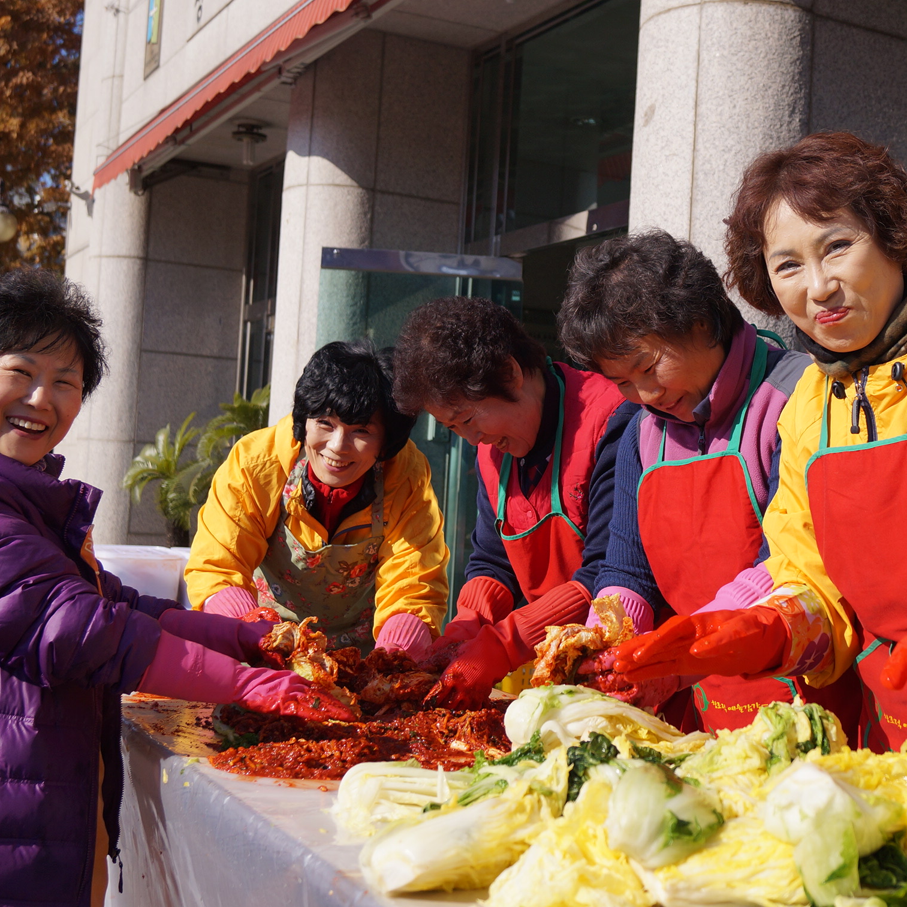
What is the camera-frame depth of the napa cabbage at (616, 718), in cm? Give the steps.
Edges: (505, 729), (709, 735)
Real span across the view ≈ 24.8 cm
Span in pixels = √((709 − 505)² + (735 − 729)²) = 204 px
Focal length ≈ 1460 px
Distance from the camera = focal length × real span / span in pixels = 1460 × 24.8 / 204 = 177.5 cm
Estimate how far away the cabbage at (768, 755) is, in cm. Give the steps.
Edges: (707, 790), (824, 709)
Real span across the view ≈ 15.6 cm
Span in pixels = √((824 − 707)² + (790 − 709)²) = 142 px
Distance from the camera = focal length × real span / span in pixels = 1460 × 15.6 / 142 = 160.4 cm
